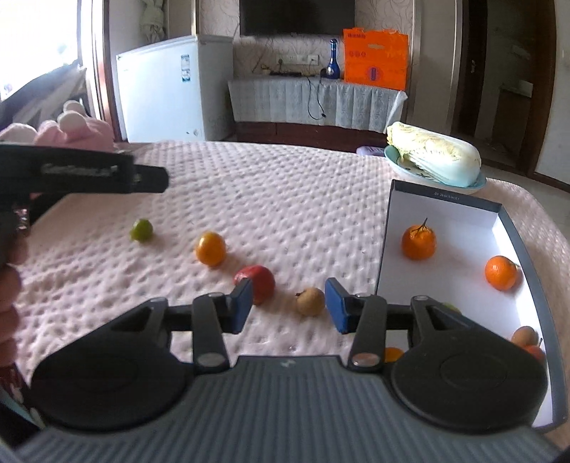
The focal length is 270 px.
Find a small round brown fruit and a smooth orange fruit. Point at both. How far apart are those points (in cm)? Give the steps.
Small round brown fruit: at (309, 304), depth ≈ 20.6 cm
Smooth orange fruit: at (501, 272), depth ≈ 20.4 cm
Difference across the image ≈ 20.4 cm
Depth difference = 20.6 - 20.4 = 0.2 cm
Total distance = √(difference across the image² + depth difference²) = √(20.4² + 0.2²) = 20.4 cm
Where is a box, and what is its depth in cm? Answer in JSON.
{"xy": [374, 55], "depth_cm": 136.1}
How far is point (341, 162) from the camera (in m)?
0.487
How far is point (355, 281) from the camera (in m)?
0.248
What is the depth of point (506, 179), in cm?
172.7
